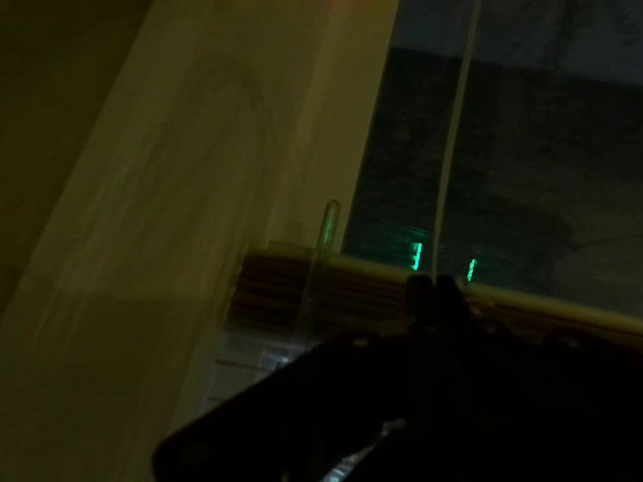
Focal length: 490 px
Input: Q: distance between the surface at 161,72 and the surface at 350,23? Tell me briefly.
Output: I'd say 0.145 m.
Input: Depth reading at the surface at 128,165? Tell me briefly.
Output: The surface at 128,165 sits about 0.284 m away.
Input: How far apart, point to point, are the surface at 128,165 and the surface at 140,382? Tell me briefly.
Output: approx 0.120 m
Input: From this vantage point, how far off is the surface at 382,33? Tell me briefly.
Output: 0.360 m from the camera.
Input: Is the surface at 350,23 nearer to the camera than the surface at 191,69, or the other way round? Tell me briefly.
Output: The surface at 191,69 is in front.
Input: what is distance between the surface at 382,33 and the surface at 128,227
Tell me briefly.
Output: Looks like 0.226 m.
